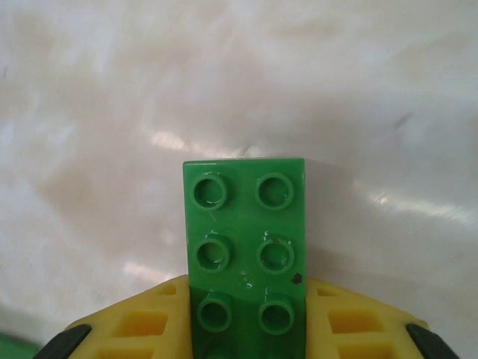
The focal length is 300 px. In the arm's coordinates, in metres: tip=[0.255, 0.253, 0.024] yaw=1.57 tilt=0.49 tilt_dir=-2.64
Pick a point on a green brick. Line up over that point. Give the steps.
Green brick: pixel (244, 247)
Spot straight below the gripper: (241, 293)
Offset right in the image ≈ 0.005 m
Offset up in the image ≈ 0.019 m
Image right, in the arm's axes = (cos(yaw), sin(yaw)) = (cos(1.57), sin(1.57)) = (0.001, 1.000)
Image up, in the arm's axes = (-sin(yaw), cos(yaw)) = (-1.000, 0.001)
Move = offset right * image right + offset up * image up = 0.005 * (0.001, 1.000) + 0.019 * (-1.000, 0.001) = (-0.019, 0.005) m
New position = tip + move = (0.255, 0.253) + (-0.019, 0.005) = (0.236, 0.258) m
Distance to move = sqrt((-0.019)^2 + 0.005^2) = 0.01965 m
Already lined up (within 0.02 m)? 0.01965 < 0.02, so yes
